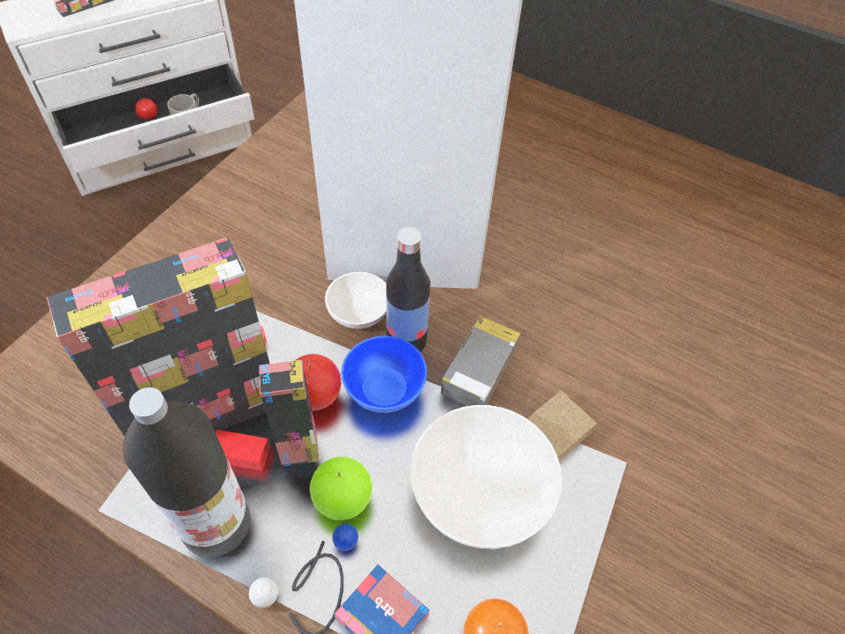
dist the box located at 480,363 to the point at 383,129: 34.4 centimeters
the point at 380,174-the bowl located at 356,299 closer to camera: the point at 380,174
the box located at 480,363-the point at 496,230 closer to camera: the box located at 480,363
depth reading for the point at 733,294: 115.1 centimeters
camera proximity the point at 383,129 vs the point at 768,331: the point at 383,129
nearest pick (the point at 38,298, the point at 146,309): the point at 146,309
